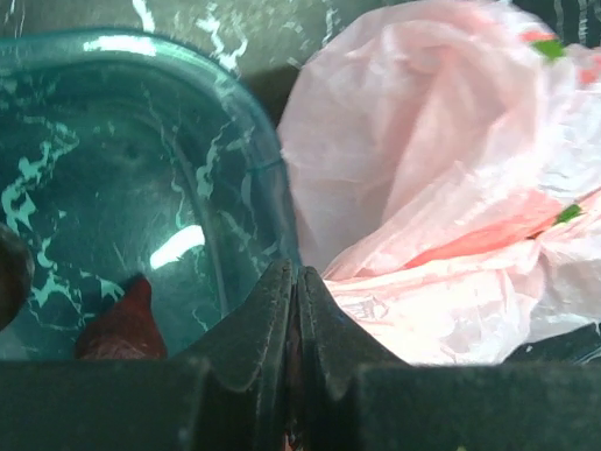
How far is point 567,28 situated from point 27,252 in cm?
42.9

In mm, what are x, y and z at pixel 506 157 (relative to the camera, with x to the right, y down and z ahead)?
(81, -27, 198)

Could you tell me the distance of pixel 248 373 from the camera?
72 millimetres

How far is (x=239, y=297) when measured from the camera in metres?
0.339

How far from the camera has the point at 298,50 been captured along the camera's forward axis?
32.4cm

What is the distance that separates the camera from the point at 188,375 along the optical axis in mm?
35

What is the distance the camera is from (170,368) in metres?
0.033

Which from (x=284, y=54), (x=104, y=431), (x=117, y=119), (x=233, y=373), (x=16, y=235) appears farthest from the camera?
(x=284, y=54)

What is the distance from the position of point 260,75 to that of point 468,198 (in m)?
0.174

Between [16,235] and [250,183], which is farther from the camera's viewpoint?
[250,183]

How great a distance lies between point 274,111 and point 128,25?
10.0 centimetres

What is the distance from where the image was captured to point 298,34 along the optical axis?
0.322 m

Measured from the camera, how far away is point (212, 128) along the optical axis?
0.312 m

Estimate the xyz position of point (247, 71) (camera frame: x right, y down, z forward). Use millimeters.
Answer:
(-33, -96, 314)

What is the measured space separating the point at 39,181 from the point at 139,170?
55 millimetres

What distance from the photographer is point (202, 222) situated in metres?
0.321

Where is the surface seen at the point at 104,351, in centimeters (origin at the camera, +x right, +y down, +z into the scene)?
(-10.3, 6.6, 26.6)

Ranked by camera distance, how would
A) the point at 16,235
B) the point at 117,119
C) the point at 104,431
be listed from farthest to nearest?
the point at 117,119 → the point at 16,235 → the point at 104,431

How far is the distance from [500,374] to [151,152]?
11.46 inches

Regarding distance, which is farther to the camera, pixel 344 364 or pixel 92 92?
pixel 92 92

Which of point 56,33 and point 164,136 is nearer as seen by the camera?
point 56,33

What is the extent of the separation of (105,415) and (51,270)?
292 millimetres

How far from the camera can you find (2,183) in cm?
27.3
